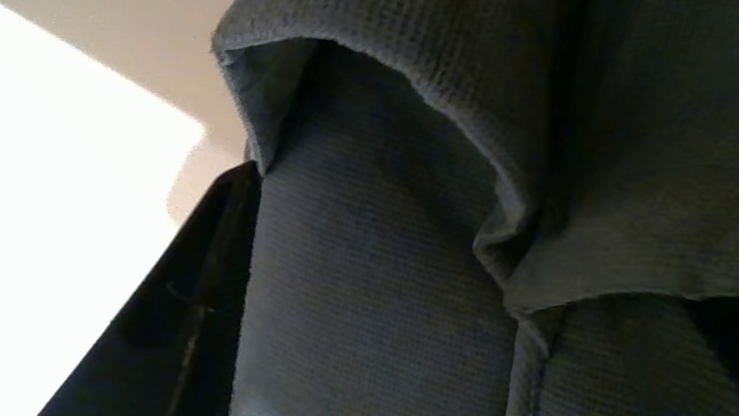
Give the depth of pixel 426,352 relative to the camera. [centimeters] Depth: 12.1 cm.
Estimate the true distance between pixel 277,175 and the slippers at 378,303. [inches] ~1.5 in
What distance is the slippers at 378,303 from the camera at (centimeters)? Close to 12.3 cm.
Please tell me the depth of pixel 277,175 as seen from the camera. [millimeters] It's roughly 132 mm from the lens.
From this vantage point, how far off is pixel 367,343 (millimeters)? Around 125 mm.
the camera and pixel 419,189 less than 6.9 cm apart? no
